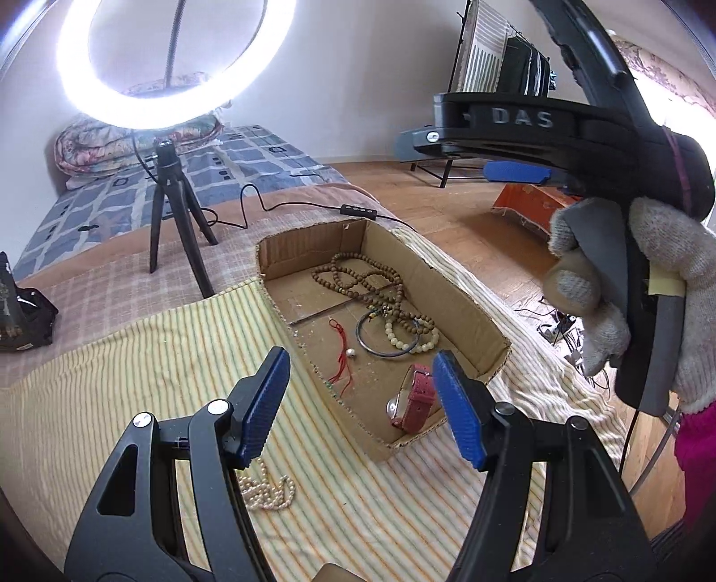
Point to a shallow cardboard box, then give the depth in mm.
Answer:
(466, 309), 282 mm

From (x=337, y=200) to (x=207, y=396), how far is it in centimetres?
45.5

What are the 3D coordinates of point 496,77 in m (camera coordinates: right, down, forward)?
(1.036, -1.547, 1.462)

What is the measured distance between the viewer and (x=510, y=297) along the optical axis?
0.947 meters

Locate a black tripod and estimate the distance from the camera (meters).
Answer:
(183, 218), 0.270 meters

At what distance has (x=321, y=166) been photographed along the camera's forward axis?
30.57 inches

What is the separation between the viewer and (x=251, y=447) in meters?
0.067

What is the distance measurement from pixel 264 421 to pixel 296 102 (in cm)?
175.1

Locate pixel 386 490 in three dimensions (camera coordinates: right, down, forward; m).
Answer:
(0.022, 0.172, 0.179)

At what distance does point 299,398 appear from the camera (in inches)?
9.19

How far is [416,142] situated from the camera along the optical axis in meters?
0.129

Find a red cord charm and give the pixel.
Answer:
(343, 354)

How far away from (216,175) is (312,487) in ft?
2.493

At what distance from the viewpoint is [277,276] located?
343 millimetres

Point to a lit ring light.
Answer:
[170, 58]

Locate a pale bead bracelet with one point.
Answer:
(414, 344)

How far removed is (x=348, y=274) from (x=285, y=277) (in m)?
0.082

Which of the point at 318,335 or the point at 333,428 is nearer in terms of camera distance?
the point at 333,428

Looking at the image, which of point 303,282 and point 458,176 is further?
point 458,176

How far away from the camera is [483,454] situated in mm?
60

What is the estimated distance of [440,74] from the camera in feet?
5.494

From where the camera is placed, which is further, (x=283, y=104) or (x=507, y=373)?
(x=283, y=104)

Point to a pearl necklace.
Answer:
[269, 490]
